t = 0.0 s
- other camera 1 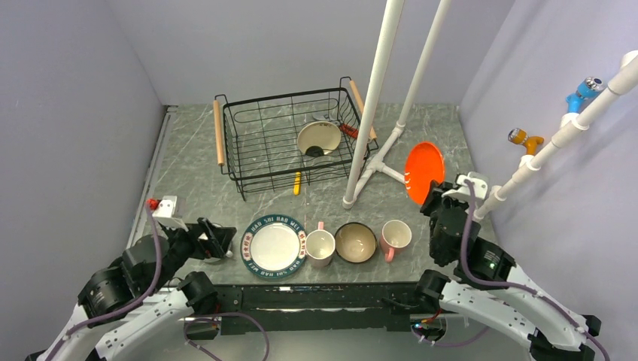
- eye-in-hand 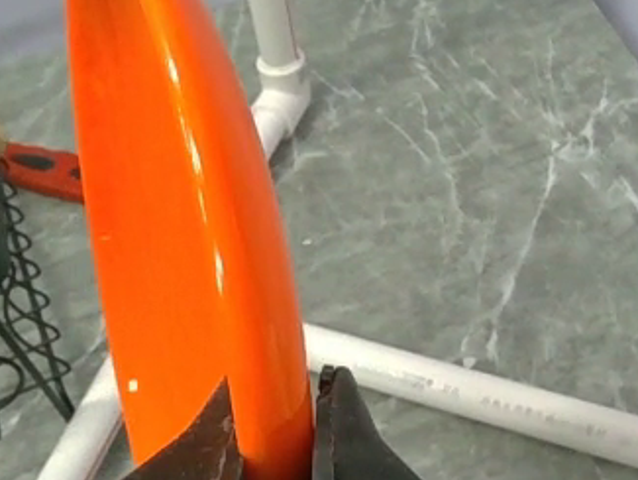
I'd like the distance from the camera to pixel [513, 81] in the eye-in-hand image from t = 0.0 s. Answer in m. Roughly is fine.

Roughly 0.62 metres.

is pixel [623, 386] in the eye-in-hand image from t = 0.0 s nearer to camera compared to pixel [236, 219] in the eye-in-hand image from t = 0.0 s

No.

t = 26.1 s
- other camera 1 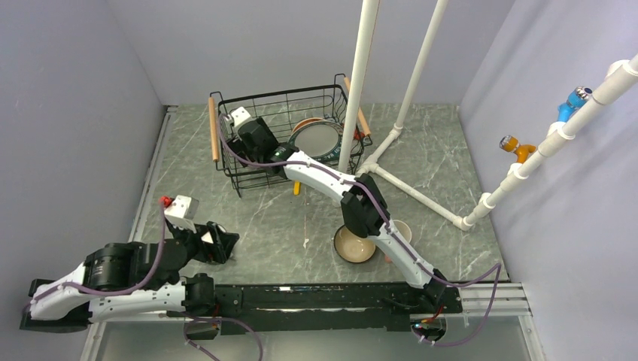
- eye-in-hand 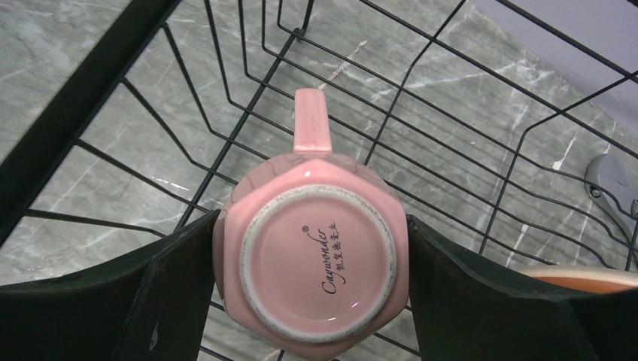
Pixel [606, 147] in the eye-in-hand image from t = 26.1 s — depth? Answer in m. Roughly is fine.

Roughly 0.33 metres.

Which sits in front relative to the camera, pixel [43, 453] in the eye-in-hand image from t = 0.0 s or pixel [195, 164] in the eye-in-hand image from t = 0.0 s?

Pixel [195, 164] in the eye-in-hand image from t = 0.0 s.

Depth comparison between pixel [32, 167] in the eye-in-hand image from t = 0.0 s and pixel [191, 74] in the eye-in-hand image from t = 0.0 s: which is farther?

Pixel [32, 167] in the eye-in-hand image from t = 0.0 s.

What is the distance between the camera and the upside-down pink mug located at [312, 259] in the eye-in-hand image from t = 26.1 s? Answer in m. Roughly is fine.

Roughly 0.10 metres.

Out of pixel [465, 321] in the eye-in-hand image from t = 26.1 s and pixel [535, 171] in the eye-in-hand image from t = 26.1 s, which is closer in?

Pixel [465, 321] in the eye-in-hand image from t = 26.1 s.

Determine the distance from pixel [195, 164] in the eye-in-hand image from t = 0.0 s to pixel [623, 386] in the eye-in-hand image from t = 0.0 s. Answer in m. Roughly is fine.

Roughly 0.41 metres.

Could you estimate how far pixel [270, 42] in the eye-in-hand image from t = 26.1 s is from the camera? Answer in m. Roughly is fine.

Roughly 0.28 metres.

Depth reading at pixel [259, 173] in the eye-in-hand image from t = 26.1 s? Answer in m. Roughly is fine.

Roughly 0.12 metres.

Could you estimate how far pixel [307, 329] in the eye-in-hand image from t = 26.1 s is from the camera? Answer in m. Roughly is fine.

Roughly 0.10 metres.

